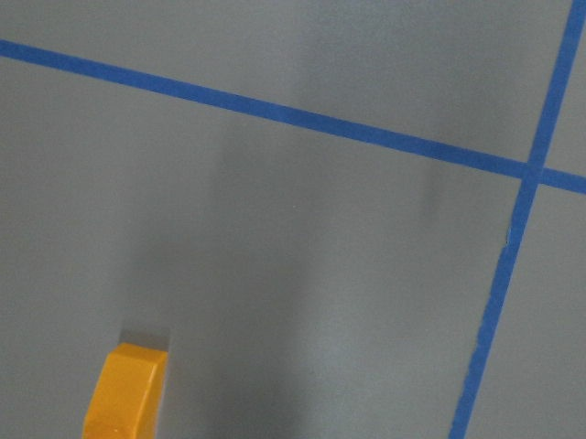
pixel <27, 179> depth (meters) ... 0.267
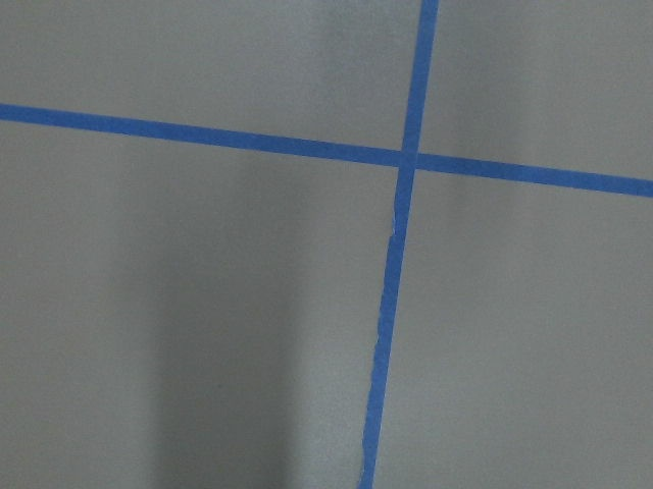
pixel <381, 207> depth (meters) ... 0.286
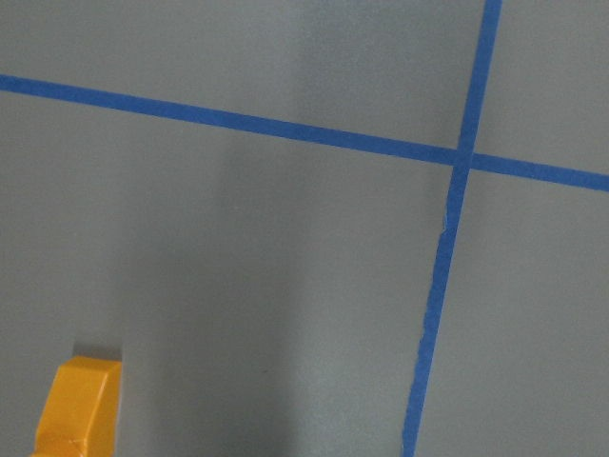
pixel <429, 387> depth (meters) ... 0.277
